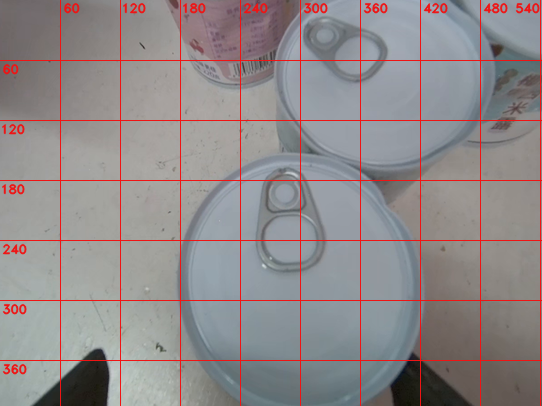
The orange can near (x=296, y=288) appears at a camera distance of 9.5 cm.
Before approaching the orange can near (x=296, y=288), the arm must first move 1.8 cm right and 2.0 cm up.
